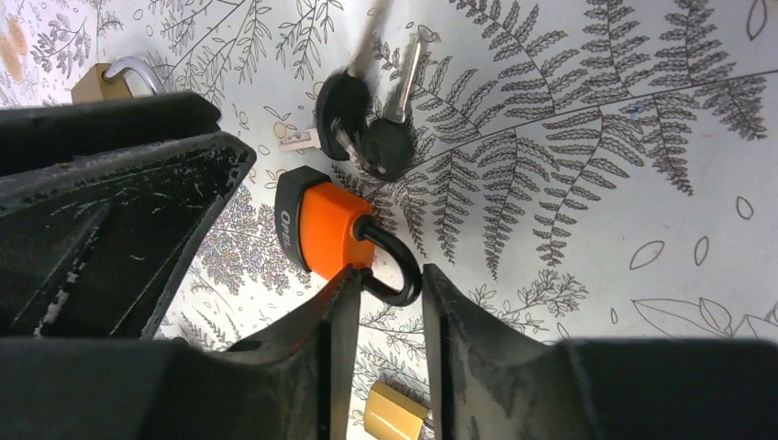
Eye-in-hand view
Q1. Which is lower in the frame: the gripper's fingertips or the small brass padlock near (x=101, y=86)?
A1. the gripper's fingertips

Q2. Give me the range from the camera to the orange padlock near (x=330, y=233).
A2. 15.6 cm

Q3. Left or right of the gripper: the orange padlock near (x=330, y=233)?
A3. left

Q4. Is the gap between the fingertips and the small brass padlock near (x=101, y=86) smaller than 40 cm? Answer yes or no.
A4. yes

